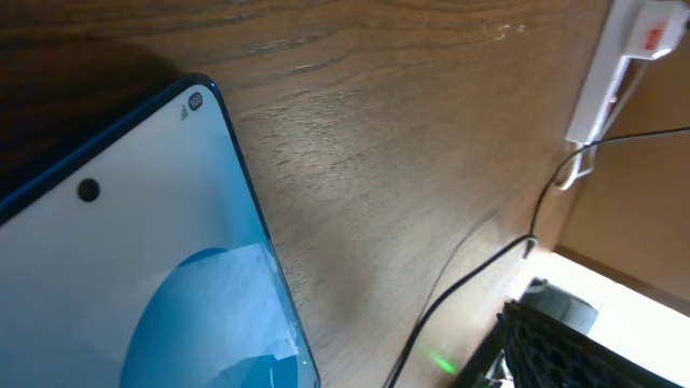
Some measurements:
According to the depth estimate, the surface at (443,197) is 21 cm from the camera.
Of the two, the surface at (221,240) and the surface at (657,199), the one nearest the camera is the surface at (221,240).
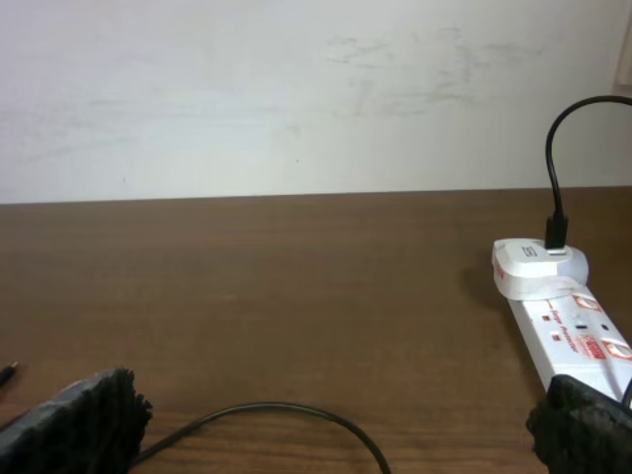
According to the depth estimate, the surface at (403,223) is 55 cm from the camera.
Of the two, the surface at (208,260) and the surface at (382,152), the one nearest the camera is the surface at (208,260).
